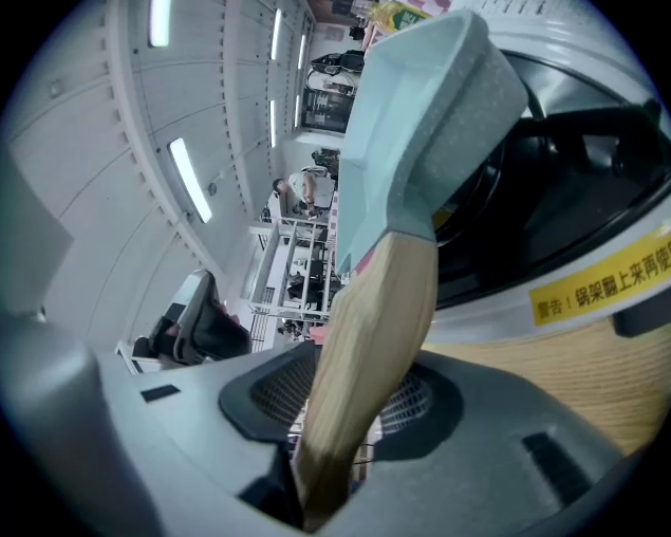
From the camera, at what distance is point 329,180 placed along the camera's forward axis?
2.04m

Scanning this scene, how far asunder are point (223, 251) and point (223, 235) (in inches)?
13.48

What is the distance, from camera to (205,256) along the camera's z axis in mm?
2224

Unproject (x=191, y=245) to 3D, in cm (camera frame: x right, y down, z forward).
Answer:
(-221.9, -33.9, 196.6)

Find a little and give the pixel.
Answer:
(346,393)

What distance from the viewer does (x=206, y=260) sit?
91.30 inches

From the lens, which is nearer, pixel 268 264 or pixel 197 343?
pixel 197 343

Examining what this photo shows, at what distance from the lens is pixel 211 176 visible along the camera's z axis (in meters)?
2.16

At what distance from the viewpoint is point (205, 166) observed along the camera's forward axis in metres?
1.91

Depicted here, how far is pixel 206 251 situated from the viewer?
2.24 m

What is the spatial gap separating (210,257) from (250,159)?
269.6cm

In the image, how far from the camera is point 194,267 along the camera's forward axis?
2.20 metres

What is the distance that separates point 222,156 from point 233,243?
1.93 metres

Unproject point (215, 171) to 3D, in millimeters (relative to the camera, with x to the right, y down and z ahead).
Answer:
(-2179, -1732, 2204)

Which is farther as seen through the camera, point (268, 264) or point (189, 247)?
point (268, 264)

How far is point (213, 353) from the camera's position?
140mm

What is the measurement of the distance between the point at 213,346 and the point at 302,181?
7.149ft

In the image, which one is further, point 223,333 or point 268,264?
point 268,264
